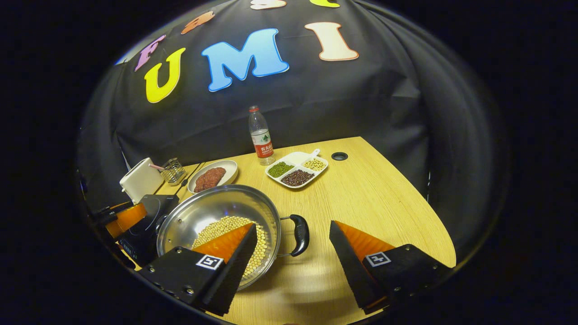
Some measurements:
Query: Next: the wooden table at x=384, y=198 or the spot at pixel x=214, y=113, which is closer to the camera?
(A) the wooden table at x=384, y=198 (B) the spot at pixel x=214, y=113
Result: (A) the wooden table at x=384, y=198
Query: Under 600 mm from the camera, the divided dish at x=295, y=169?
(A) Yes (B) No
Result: (A) Yes
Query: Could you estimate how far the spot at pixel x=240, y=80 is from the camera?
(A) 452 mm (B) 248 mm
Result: (A) 452 mm
